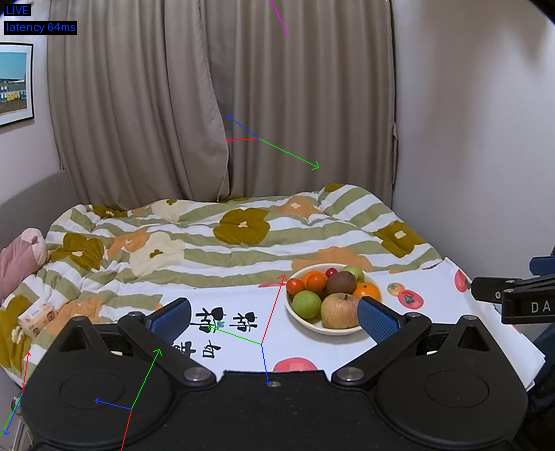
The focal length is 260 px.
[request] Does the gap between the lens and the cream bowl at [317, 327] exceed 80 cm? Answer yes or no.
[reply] no
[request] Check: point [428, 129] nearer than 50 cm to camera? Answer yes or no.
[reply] no
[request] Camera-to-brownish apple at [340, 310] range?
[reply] ~39.9 cm
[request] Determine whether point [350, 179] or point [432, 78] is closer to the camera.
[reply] point [432, 78]
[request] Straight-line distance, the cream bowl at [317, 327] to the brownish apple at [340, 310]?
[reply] ~4.8 cm
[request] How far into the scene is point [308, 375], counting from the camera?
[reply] ~6.2 cm
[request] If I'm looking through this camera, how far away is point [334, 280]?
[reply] ~47.0 cm
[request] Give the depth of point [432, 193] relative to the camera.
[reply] ~114.9 cm
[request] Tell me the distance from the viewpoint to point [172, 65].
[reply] ~105.5 cm
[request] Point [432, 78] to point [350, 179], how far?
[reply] ~83.2 cm
